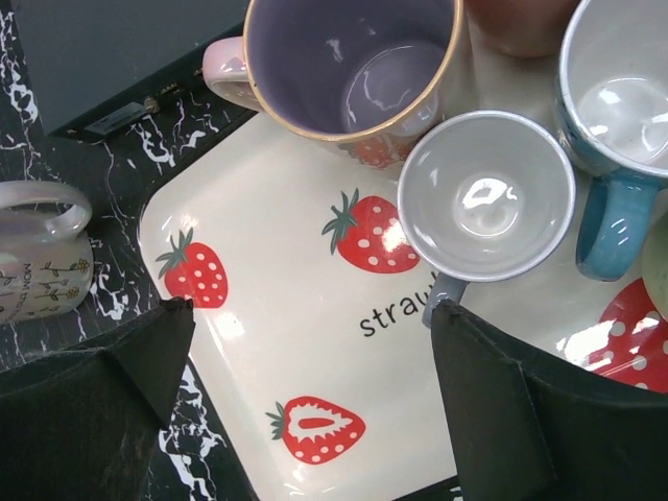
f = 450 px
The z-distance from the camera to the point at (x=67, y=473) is 7.8 centimeters.
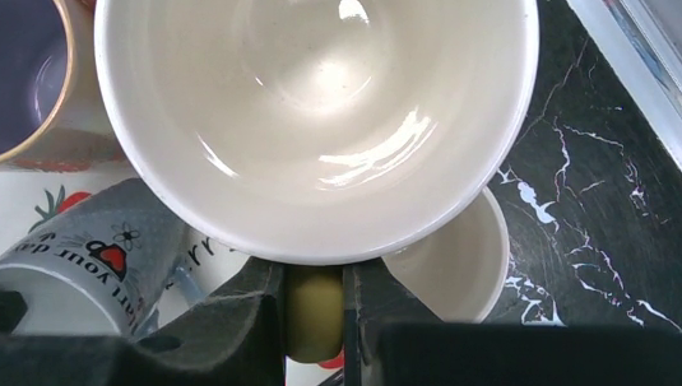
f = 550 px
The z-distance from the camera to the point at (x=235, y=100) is 12.6 centimeters.
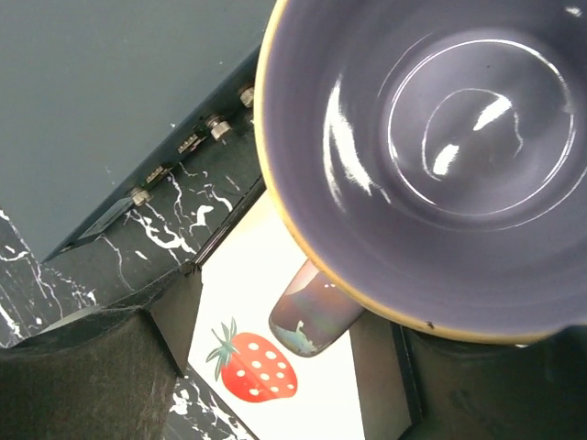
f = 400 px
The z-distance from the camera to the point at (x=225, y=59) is 16.5 centimeters.
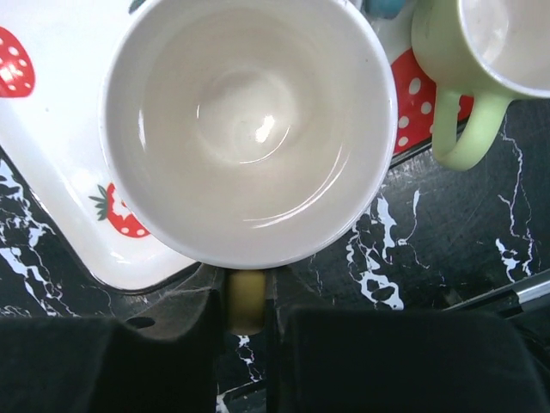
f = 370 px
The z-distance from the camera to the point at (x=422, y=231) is 26.8 centimeters.
